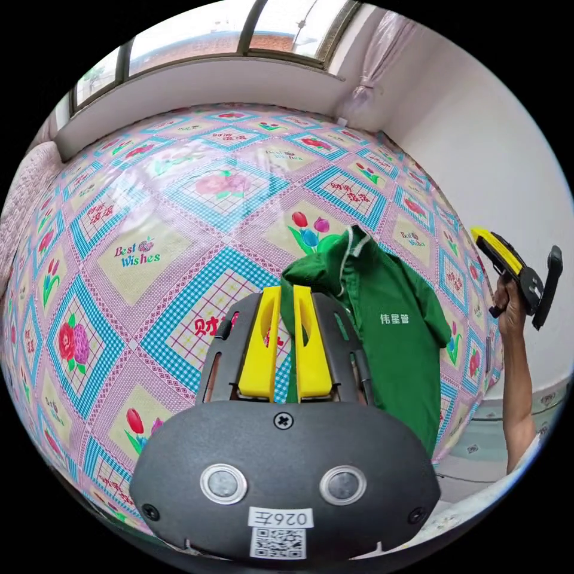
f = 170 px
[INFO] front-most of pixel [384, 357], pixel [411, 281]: pixel [384, 357]
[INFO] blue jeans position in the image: no blue jeans visible
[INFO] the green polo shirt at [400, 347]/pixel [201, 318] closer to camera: pixel [201, 318]
